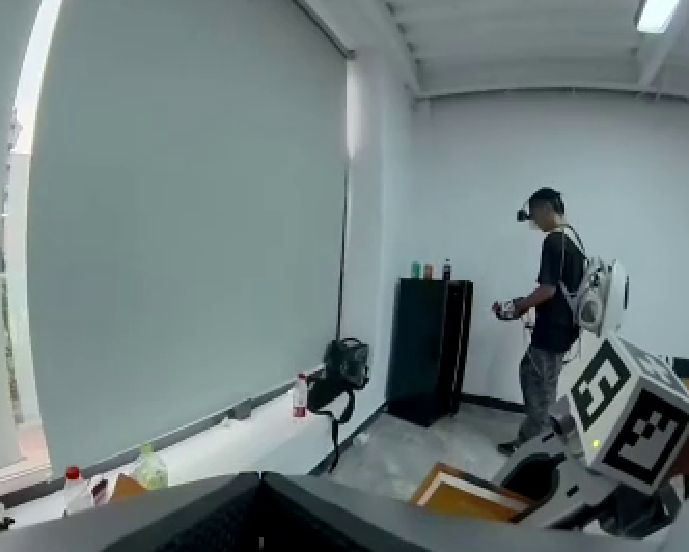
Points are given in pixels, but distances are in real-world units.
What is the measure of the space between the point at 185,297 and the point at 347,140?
5.054ft

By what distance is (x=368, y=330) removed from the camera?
1.99m

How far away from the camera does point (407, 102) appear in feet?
8.44

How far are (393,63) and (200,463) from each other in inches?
108.77

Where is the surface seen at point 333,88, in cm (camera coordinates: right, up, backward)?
(-2.5, 113.9, -182.1)

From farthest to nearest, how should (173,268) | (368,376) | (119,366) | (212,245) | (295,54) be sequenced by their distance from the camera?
(368,376) > (295,54) > (212,245) > (173,268) > (119,366)

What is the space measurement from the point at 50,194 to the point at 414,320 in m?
2.14

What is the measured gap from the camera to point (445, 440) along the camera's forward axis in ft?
6.45

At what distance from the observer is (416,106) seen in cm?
282.4

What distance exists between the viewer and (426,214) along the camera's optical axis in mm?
2873

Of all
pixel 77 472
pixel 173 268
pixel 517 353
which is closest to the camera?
pixel 77 472

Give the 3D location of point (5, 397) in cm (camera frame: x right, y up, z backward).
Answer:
(-81.8, -28.4, -44.5)

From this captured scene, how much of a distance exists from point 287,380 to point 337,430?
356mm

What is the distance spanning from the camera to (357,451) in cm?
172.3

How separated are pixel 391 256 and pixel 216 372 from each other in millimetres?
1424

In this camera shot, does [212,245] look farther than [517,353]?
No

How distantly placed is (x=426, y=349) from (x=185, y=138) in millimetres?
1936

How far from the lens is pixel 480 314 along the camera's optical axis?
270.0cm

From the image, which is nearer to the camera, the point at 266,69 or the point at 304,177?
the point at 266,69

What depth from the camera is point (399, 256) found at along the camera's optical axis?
7.559 ft

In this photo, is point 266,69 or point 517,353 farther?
point 517,353

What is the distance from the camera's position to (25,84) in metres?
0.46

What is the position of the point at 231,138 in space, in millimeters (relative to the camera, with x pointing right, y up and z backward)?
(-390, 519, -1069)
